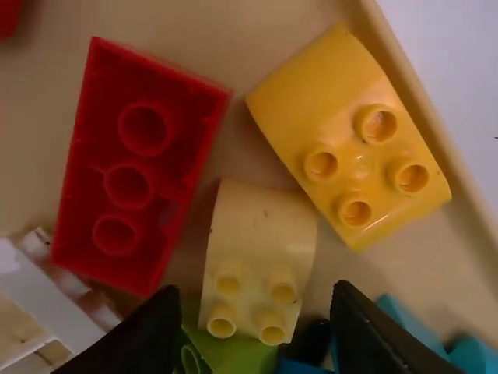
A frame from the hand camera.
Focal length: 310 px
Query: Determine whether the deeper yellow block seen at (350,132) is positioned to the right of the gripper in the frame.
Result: Yes.
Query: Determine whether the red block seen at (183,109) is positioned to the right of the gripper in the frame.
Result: No.
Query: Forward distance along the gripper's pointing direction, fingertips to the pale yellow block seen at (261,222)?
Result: 0.8 centimetres more.
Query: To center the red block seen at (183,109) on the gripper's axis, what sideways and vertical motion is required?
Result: The alignment correction needed for the red block seen at (183,109) in the gripper's frame is 1.9 centimetres to the left and 5.7 centimetres up.
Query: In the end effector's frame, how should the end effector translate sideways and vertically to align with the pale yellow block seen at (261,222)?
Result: It's 0.1 centimetres to the right and 2.4 centimetres up.
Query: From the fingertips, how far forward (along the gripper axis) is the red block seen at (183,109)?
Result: 0.8 centimetres along the approach axis.
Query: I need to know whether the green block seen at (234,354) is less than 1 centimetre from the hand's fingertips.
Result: No.
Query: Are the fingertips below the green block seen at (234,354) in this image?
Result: No.
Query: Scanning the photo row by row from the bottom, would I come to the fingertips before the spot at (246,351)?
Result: No.
